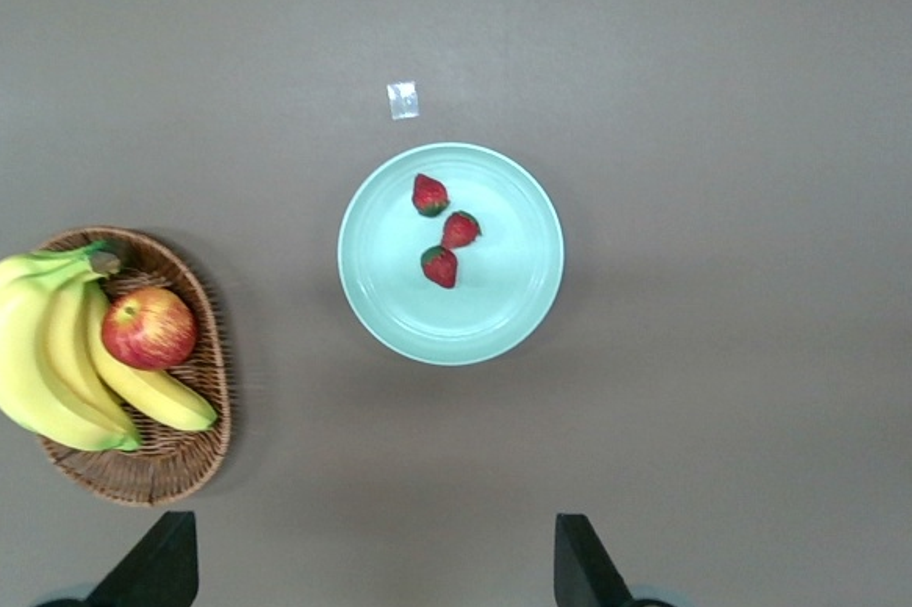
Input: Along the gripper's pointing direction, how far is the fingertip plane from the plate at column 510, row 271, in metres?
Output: 0.391 metres forward.
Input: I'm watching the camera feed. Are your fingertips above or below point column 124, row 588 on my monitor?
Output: In the picture, the fingertips are above point column 124, row 588.
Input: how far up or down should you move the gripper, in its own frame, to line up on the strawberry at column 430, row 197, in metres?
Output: Move 0.116 metres up.
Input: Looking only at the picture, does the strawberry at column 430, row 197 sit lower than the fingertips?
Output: No.
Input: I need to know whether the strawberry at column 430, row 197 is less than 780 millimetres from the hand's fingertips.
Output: yes
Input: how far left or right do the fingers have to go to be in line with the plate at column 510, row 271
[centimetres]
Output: Maybe 9.5 centimetres to the right.
